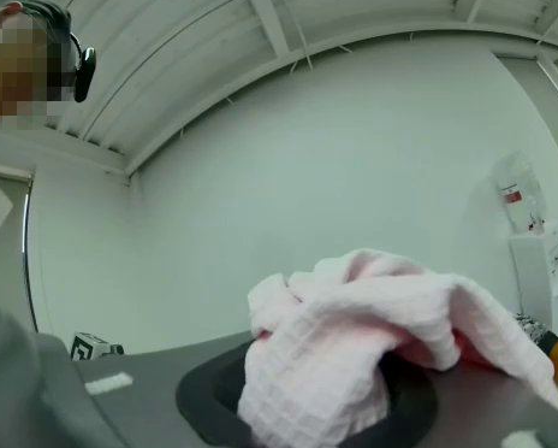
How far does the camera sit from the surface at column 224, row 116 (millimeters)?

1719

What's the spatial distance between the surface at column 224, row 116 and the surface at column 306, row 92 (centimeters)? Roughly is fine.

82

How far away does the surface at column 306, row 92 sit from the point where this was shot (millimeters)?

1442

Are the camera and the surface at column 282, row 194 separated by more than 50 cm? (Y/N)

Y.

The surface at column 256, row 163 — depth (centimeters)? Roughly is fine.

148

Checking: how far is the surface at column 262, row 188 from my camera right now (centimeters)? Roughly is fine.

142

